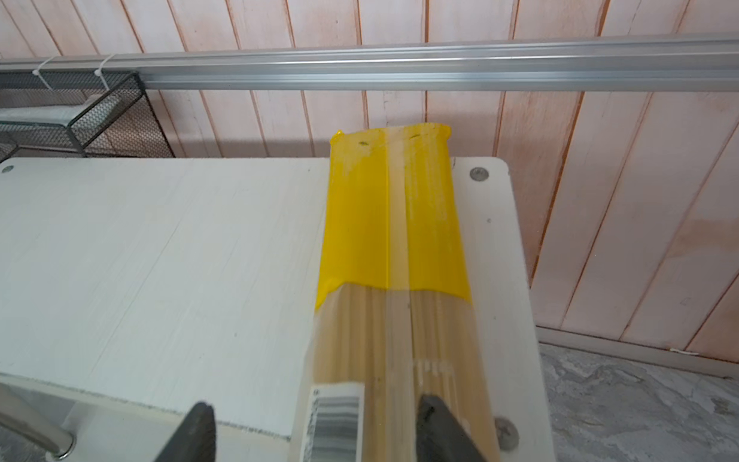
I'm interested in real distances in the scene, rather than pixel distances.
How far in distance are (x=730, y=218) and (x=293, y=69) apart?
0.455 meters

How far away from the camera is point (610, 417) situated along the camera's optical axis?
537mm

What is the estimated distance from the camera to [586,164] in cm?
44.8

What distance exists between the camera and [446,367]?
0.598 feet

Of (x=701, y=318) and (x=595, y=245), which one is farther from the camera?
(x=701, y=318)

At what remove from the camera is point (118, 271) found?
0.871ft

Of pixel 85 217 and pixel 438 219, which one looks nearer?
pixel 438 219

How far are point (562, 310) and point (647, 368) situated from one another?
0.104 metres

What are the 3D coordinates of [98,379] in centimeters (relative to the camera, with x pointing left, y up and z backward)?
(15.5, -7.9, -21.5)

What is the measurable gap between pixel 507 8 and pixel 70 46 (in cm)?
53.2

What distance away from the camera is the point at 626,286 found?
0.549m

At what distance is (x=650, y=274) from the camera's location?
0.528m

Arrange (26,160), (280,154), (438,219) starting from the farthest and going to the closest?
(280,154)
(26,160)
(438,219)

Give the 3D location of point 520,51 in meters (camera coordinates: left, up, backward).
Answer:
(-0.123, 0.142, -0.347)

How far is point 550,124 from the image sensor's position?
1.399ft

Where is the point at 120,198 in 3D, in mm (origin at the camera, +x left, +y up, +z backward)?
(215, 26, -316)

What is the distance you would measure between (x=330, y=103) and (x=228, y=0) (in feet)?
0.498

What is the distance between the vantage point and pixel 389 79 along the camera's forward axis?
37.5 cm

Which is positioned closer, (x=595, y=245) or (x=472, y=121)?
(x=472, y=121)

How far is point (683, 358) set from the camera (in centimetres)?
59.4

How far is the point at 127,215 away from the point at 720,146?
1.714 feet

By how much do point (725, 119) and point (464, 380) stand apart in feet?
1.212

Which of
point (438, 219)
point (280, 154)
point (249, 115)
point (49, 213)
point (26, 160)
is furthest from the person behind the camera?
point (280, 154)
